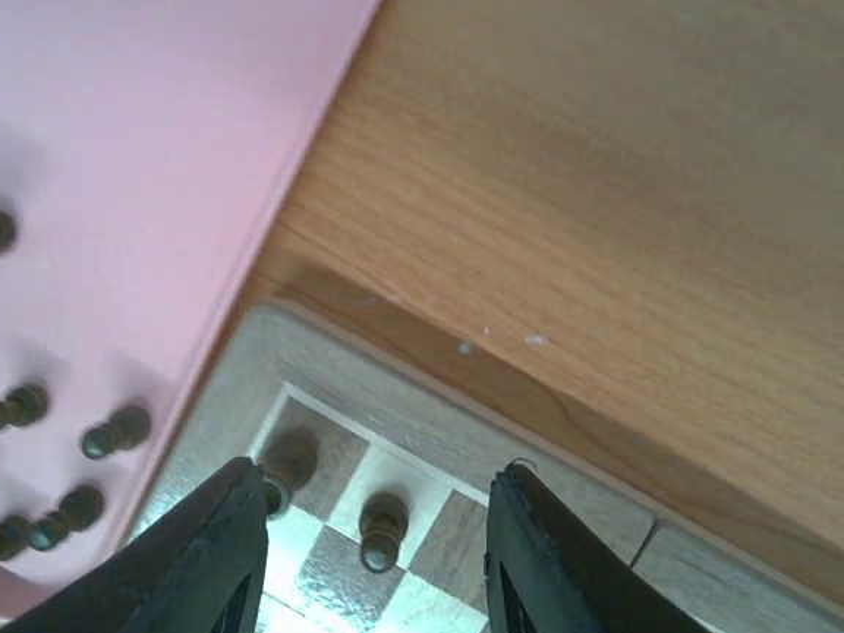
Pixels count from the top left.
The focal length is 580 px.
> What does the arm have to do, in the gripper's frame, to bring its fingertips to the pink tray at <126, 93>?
9 centimeters to the left, then 5 centimeters up, then 14 centimeters forward
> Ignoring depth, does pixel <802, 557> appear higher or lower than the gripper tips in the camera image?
lower
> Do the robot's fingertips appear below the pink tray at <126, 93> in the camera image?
yes
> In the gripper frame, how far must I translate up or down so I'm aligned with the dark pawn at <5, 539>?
10 centimeters down
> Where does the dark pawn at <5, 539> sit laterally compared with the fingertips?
14 centimeters to the left
